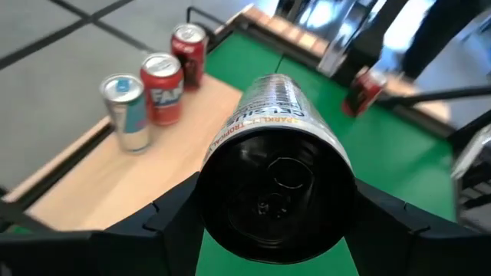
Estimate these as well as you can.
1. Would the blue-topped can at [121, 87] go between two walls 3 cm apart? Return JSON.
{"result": false}
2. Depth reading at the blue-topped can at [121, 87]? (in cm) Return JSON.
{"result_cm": 32.8}
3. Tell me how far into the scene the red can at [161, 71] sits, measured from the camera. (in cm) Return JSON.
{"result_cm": 38.1}
